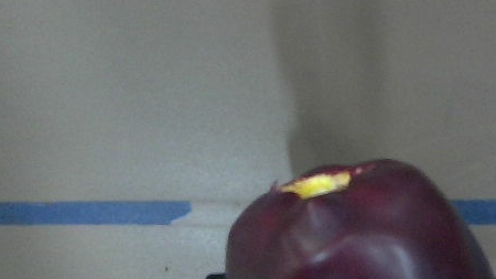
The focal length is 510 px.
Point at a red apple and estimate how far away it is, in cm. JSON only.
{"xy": [358, 271], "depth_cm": 12.5}
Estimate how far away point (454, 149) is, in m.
0.168
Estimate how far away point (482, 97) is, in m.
0.161
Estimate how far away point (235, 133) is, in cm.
17.5
